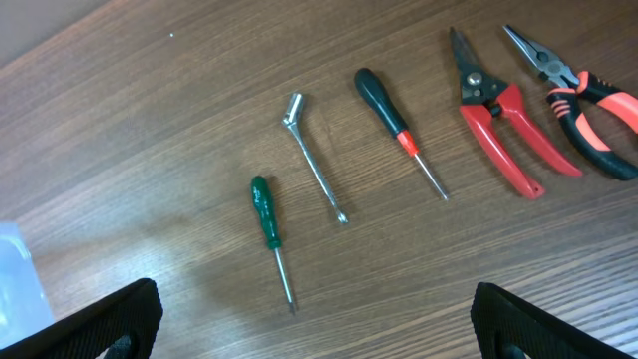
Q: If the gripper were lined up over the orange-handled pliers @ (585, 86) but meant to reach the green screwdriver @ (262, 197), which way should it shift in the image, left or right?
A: Left.
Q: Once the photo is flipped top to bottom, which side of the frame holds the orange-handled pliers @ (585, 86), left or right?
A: Right.
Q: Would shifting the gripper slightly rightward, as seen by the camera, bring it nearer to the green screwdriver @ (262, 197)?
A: No.
